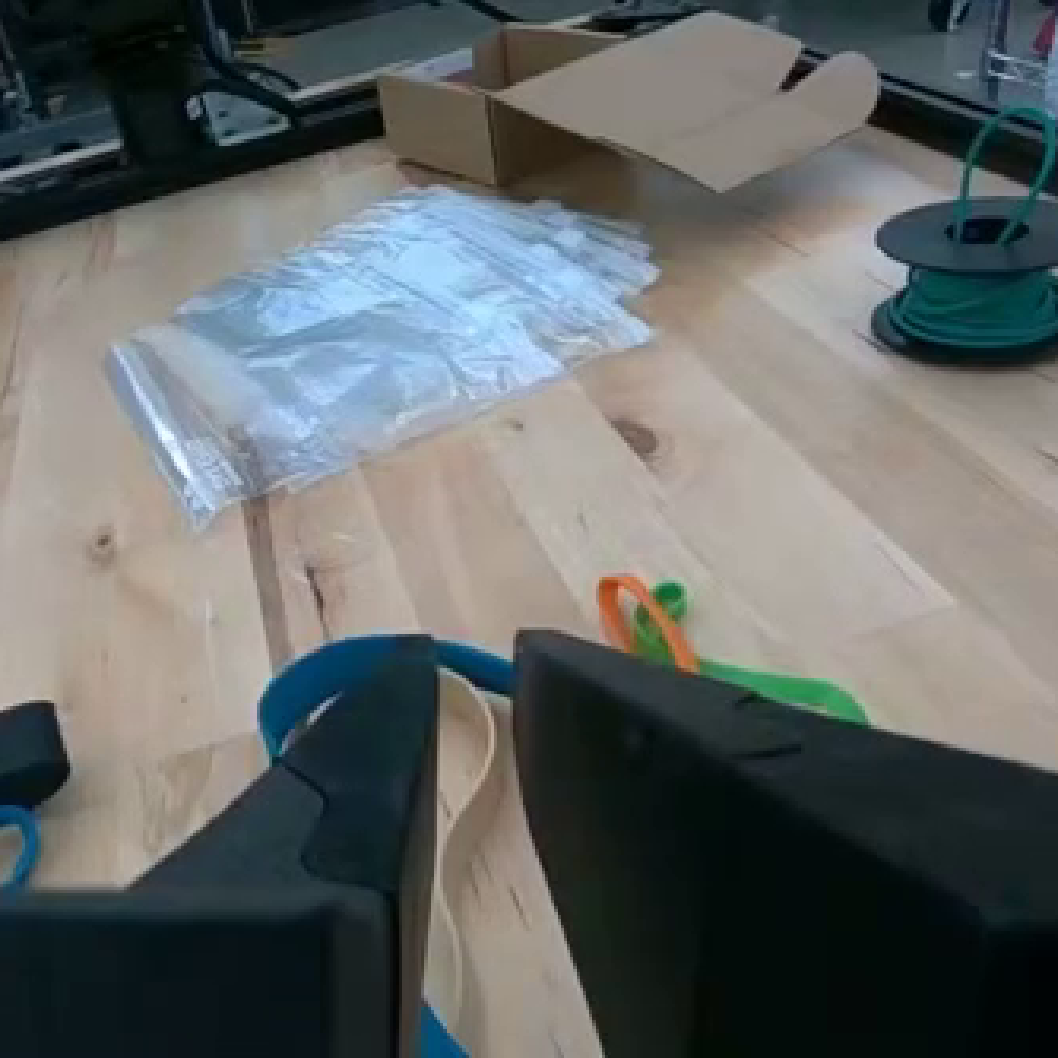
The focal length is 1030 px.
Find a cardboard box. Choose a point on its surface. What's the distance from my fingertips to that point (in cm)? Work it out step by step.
Where the fingertips would meet: pixel (477, 669), depth ≈ 10.9 cm
Cardboard box: pixel (669, 93), depth ≈ 51.5 cm
Ahead = object depth − fingertip depth = 51.5 − 10.9 = 40.6 cm
Right of the fingertips ≈ 13.7 cm
Down from the fingertips ≈ -22.1 cm
Total distance = √(ahead² + right² + down²) = √(40.6² + 13.7² + (-22.1)²) = 48.2 cm
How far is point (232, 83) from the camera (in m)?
0.670
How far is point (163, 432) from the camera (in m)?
0.414
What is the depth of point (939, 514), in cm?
28.6
